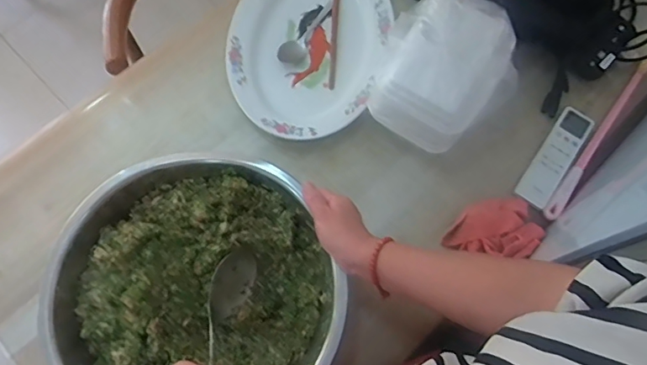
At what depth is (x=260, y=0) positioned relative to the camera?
0.813 metres

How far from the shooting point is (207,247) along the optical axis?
2.114 feet

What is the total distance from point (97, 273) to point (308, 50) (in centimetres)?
46.5

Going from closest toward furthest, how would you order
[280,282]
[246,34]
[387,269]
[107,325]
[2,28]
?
[387,269]
[107,325]
[280,282]
[246,34]
[2,28]

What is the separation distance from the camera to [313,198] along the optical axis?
0.621 meters

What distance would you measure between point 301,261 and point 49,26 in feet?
5.963

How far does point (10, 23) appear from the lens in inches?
75.80

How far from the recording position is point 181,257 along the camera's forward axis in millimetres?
634

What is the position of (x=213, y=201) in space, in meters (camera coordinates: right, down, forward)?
(-0.141, 0.024, 0.650)

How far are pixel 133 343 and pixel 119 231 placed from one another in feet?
0.455

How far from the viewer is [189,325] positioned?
62.0cm

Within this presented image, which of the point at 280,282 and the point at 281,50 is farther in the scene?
the point at 281,50

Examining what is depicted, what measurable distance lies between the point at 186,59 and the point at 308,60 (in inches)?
7.67

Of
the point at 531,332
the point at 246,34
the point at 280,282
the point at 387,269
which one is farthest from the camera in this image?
the point at 246,34

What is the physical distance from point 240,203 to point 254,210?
2.0 centimetres

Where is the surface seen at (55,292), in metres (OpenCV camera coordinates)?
(-0.325, 0.133, 0.613)

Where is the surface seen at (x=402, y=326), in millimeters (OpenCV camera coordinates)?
(110, 200, 703)

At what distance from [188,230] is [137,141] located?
20.5cm

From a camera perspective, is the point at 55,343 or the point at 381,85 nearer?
the point at 55,343

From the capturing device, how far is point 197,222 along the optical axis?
0.645 m

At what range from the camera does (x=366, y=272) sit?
0.568m

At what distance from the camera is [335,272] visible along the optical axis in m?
0.613

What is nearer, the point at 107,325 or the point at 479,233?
the point at 107,325
